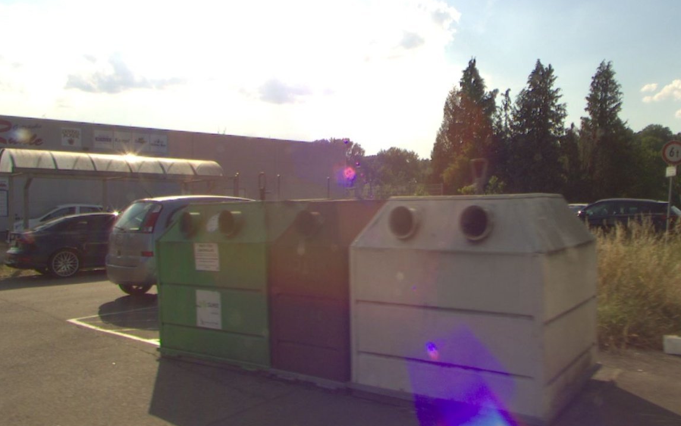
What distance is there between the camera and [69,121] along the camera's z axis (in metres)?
24.0

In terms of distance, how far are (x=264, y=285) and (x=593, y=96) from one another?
41.7 meters

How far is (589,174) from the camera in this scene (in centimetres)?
3804

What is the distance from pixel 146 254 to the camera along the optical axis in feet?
28.9

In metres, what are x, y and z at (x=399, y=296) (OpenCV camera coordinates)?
(0.43, 0.58, 4.15)

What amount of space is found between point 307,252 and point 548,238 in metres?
1.87

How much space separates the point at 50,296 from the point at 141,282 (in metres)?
2.57

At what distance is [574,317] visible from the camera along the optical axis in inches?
160

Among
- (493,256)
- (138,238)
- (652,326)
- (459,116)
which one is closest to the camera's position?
(493,256)

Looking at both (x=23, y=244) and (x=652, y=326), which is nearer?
(x=652, y=326)

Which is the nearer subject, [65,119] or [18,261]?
[18,261]

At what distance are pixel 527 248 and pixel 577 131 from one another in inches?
1519

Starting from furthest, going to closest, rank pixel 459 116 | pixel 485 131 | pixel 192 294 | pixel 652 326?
pixel 459 116, pixel 485 131, pixel 652 326, pixel 192 294

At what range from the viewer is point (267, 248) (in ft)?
16.3

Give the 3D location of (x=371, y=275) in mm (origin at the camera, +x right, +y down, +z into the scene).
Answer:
(238, 443, 4340)

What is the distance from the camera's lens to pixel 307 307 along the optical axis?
4686mm

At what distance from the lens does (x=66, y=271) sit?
13.6m

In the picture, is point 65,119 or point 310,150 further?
point 310,150

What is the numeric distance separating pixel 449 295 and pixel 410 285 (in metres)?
0.31

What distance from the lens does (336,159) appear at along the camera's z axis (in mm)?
31453

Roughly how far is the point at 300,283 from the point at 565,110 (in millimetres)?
37430

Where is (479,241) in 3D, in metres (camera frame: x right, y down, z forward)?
(0.93, 0.18, 3.83)

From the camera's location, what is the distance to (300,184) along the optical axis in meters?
30.2
